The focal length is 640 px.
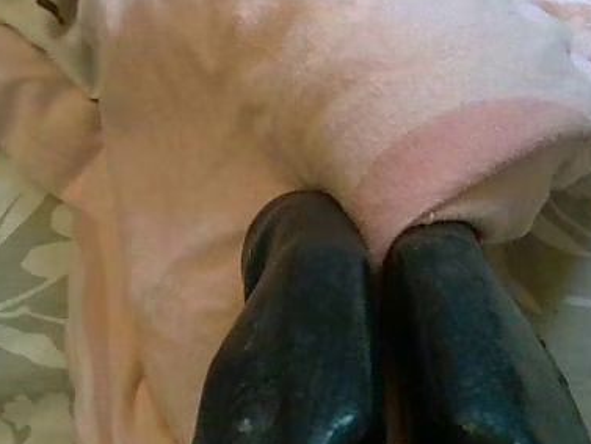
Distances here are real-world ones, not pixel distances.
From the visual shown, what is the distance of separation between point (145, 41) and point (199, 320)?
63mm

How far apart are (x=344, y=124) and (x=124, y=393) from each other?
0.332 ft

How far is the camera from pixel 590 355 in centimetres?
18.8

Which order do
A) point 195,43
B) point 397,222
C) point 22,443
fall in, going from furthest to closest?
point 22,443
point 195,43
point 397,222

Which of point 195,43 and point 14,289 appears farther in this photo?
point 14,289

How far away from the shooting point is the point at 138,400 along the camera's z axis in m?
0.155

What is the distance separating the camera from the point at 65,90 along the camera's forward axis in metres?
0.200

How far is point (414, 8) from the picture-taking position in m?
0.101

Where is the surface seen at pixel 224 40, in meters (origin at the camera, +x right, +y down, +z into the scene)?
(-0.014, -0.036, 0.123)

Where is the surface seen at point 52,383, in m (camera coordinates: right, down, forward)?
(-0.064, 0.042, 0.171)

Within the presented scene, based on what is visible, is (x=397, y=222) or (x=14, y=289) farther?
(x=14, y=289)

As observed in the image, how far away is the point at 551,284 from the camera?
193 mm

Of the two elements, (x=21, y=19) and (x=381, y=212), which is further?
(x=21, y=19)

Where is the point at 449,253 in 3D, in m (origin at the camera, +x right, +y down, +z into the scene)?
(0.017, 0.003, 0.070)

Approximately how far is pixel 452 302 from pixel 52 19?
184 mm

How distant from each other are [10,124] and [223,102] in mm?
108

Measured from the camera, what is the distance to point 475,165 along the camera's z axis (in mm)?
80

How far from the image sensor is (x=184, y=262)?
5.44 inches

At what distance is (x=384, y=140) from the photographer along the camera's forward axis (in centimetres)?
8.3

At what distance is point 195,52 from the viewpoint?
0.131 m

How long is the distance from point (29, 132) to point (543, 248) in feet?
0.546

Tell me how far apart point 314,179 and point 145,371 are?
0.081 meters

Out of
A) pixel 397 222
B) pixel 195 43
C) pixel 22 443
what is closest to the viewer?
pixel 397 222
